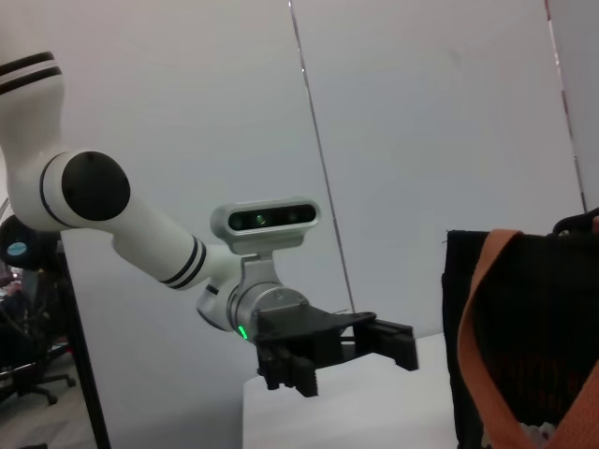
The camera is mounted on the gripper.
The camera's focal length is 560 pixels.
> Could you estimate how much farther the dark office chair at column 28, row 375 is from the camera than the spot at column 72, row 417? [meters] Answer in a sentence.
The dark office chair at column 28, row 375 sits deeper in the scene than the spot at column 72, row 417, by 0.35 m.
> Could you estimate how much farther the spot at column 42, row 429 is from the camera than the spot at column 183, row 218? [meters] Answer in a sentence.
The spot at column 42, row 429 sits deeper in the scene than the spot at column 183, row 218, by 1.45 m.
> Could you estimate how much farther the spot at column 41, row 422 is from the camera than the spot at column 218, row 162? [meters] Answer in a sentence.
The spot at column 41, row 422 sits deeper in the scene than the spot at column 218, row 162, by 1.53 m.
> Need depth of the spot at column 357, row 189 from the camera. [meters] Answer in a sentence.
The spot at column 357, row 189 is at a depth of 0.85 m.
